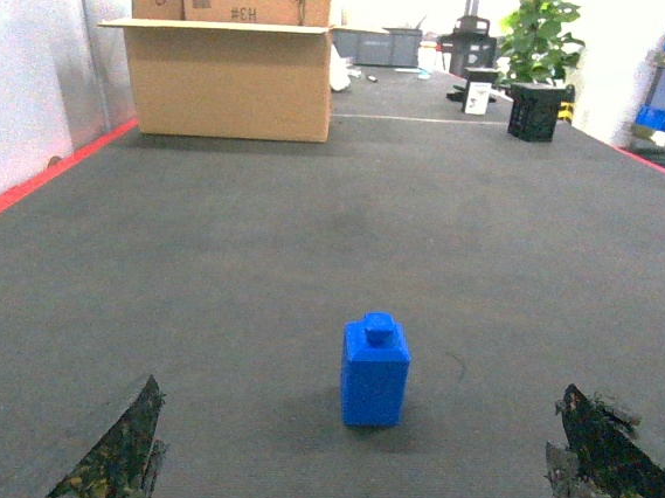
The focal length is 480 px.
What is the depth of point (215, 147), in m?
1.087
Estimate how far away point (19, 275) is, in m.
0.565
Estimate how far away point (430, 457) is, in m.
0.358
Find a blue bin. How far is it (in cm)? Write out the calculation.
Location: (375, 347)
Endpoints: (341, 369), (408, 369)
Span in pixels = 408 - 341 = 67 px
True span ≈ 5.0 cm
Depth = focal length · true span / span in pixels = 480 · 5.0 / 67 = 35.8 cm
